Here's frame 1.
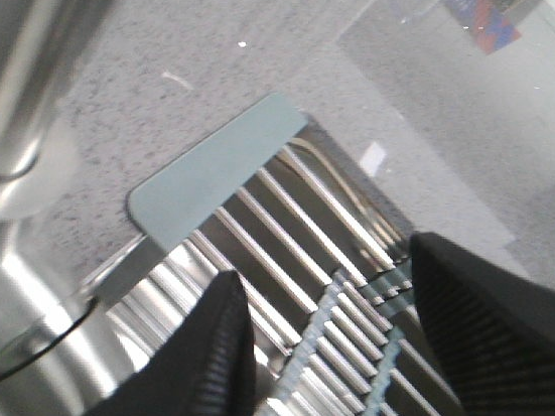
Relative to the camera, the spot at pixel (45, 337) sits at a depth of 13.6 cm.
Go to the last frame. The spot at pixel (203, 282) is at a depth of 26.2 cm.
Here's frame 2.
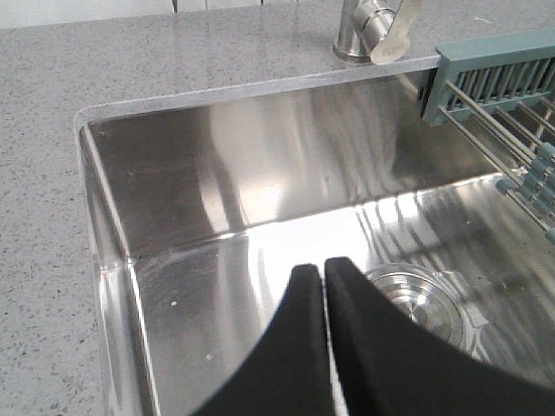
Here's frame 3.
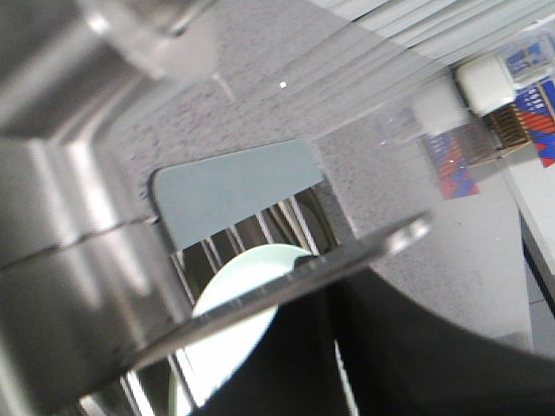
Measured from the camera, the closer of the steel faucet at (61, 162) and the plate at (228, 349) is the steel faucet.
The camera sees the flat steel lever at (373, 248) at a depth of 8.4 cm.
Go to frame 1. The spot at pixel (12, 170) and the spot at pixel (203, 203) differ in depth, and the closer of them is the spot at pixel (12, 170).
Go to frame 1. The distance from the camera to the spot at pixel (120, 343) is 16.6 cm.
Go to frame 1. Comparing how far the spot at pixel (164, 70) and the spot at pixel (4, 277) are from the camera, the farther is the spot at pixel (164, 70).
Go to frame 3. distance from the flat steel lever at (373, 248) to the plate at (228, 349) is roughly 22.7 cm
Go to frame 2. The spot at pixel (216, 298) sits 51.9 cm from the camera.
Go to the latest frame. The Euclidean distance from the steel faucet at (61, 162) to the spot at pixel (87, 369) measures 4.3 cm.
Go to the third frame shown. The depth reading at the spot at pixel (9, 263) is 10.4 cm.
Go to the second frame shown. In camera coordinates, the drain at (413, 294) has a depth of 54.6 cm.
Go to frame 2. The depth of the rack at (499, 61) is 52.8 cm.
